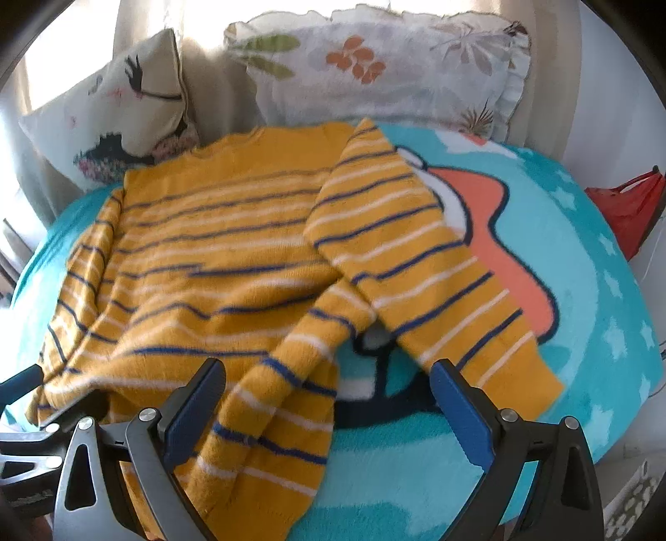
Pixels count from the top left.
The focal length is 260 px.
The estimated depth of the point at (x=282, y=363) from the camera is 126 millimetres.
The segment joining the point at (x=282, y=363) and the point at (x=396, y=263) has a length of 104 millimetres.
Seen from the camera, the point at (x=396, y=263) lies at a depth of 177 millimetres.
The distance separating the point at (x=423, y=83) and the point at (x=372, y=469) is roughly 449 millimetres.
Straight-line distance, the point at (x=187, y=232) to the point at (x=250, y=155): 142 millimetres.
